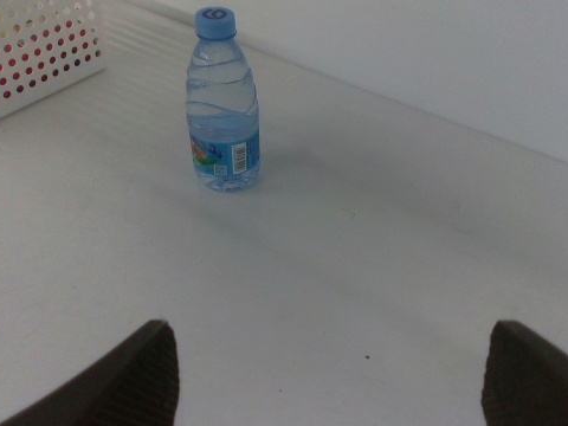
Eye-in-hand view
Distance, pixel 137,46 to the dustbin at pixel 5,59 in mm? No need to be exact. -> 202
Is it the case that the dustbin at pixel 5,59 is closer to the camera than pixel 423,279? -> nope
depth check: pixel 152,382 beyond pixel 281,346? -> nope
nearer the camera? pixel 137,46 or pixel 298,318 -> pixel 298,318
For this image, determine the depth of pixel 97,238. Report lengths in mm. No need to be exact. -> 482
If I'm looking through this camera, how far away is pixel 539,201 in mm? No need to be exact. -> 531
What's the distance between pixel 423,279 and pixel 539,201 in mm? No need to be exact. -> 173
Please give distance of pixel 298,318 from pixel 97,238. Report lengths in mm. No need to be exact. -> 196
